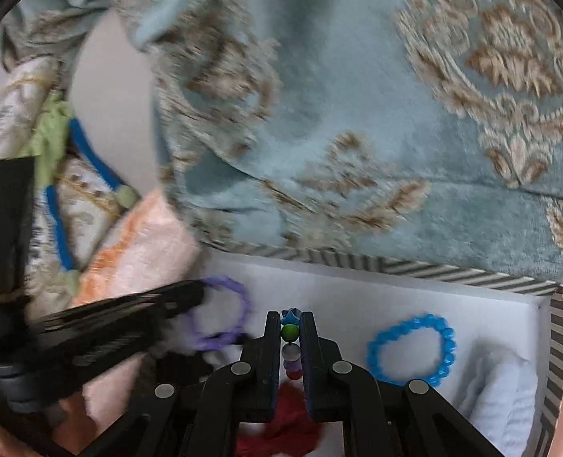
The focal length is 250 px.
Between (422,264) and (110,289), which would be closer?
(422,264)

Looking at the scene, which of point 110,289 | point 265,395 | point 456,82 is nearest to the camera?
point 265,395

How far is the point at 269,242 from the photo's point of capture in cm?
27.0

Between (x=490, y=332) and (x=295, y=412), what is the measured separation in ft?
0.498

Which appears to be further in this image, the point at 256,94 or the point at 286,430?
the point at 256,94

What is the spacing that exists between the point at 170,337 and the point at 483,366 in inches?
10.83

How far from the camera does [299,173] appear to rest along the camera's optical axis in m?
0.271

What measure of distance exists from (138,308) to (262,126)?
24.4 cm

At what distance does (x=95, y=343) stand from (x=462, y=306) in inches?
8.41

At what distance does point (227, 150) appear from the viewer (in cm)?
29.9

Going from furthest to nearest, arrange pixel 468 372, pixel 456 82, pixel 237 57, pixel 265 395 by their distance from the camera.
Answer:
pixel 237 57, pixel 456 82, pixel 468 372, pixel 265 395

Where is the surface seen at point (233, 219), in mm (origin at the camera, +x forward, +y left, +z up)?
(311, 60, 12)

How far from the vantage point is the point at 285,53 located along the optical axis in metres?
0.192

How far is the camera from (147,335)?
7.9cm

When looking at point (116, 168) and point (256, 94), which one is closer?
point (256, 94)

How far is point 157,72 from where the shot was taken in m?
0.238

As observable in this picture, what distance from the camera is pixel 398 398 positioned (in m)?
0.057

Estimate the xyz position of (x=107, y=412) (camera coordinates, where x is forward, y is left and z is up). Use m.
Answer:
(0.171, 0.208, -0.205)

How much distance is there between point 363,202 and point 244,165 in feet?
0.534

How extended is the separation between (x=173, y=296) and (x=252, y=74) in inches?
9.46

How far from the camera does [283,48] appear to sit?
18.8 cm

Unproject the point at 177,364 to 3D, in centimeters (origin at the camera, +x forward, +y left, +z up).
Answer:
(18.3, 9.5, -12.0)

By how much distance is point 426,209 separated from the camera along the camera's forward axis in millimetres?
189
